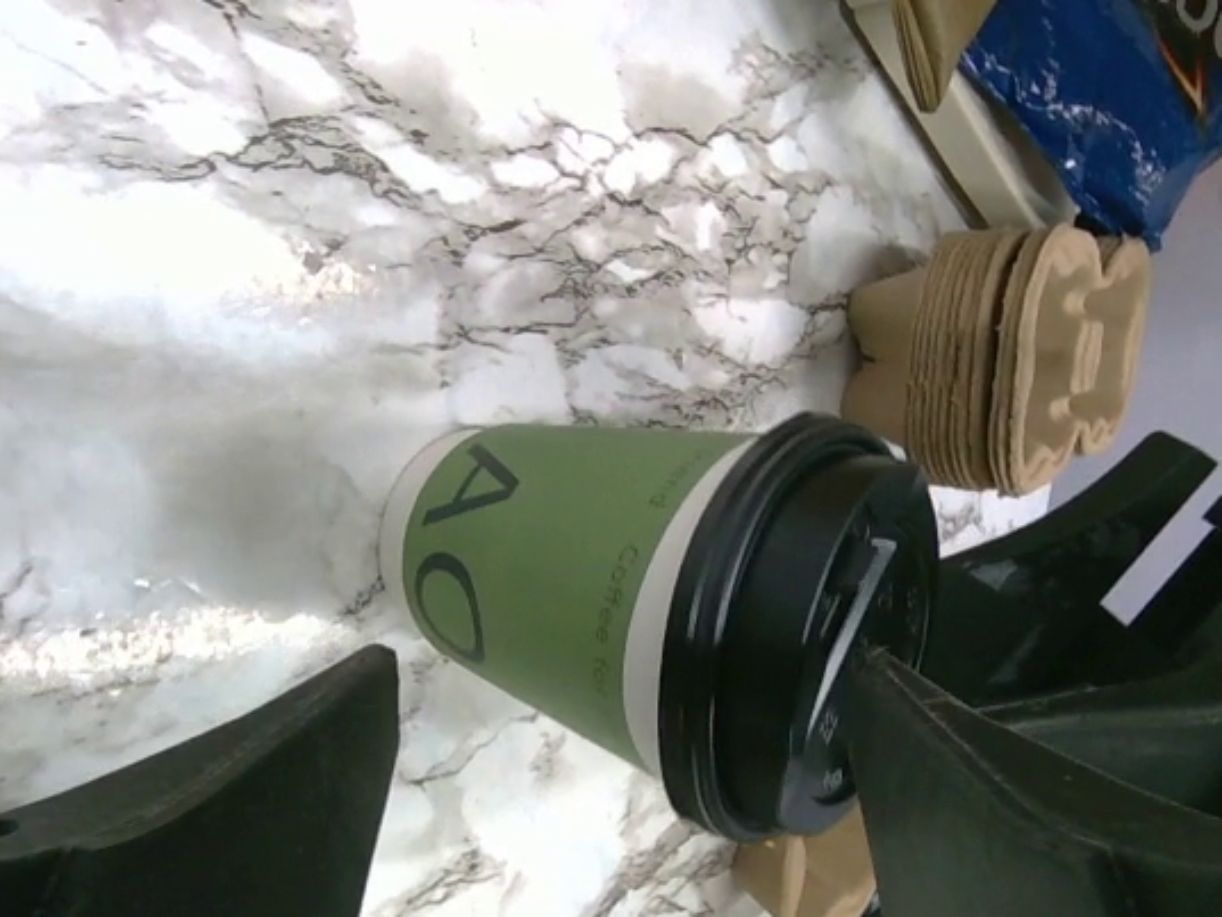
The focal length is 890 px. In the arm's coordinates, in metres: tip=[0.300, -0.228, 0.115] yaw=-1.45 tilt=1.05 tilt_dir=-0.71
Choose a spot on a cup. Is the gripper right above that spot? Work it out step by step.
Cup: at (670, 590)
Where the gripper would land: (293, 572)
Offset right in the image ≈ 0.012 m
Offset up in the image ≈ 0.012 m, ignoring height (the point only appears below the landing spot because of the viewpoint)
Image right, in the arm's axes = (cos(yaw), sin(yaw)) = (cos(-1.45), sin(-1.45)) = (0.121, -0.993)
Image up, in the arm's axes = (-sin(yaw), cos(yaw)) = (0.993, 0.121)
Move = offset right × image right + offset up × image up = 0.012 × (0.121, -0.993) + 0.012 × (0.993, 0.121) = (0.013, -0.010) m
Goal = tip + move = (0.300, -0.228) + (0.013, -0.010) = (0.313, -0.238) m
Length of the move = √(0.013² + (-0.010)²) = 0.016 m
Lined up (within 0.02 m)? 0.016 < 0.02, so yes
